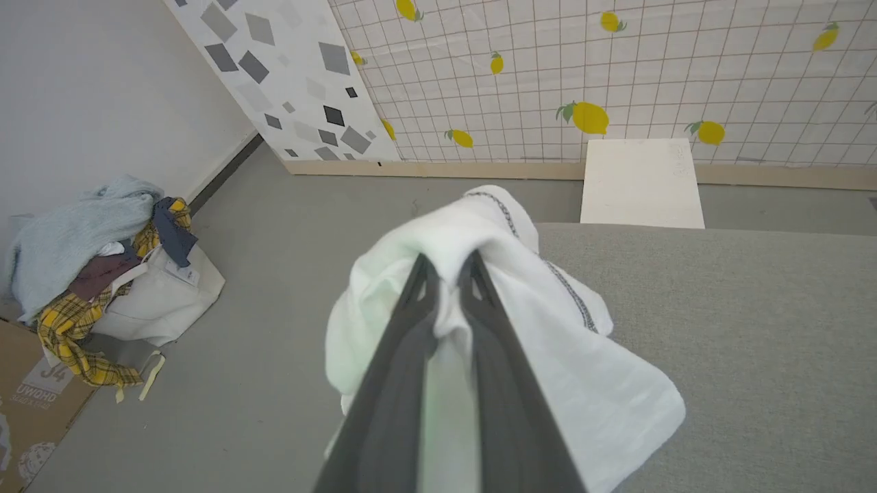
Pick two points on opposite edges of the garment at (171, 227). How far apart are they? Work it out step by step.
Actual span ≈ 16.3 cm
Edge pixels: (157, 203), (187, 255)
Apparent span = sqrt((187 - 157)^2 + (255 - 203)^2) = 60 px
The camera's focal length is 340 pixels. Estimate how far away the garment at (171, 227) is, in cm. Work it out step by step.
Distance = focal length * actual span / apparent span = 340 * 16.3 / 60 = 92.4 cm
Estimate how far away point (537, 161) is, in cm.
94.9
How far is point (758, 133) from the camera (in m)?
0.698
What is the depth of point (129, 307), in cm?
85.4
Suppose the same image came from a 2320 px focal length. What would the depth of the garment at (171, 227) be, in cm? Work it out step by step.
Distance = focal length * actual span / apparent span = 2320 * 16.3 / 60 = 630.3 cm
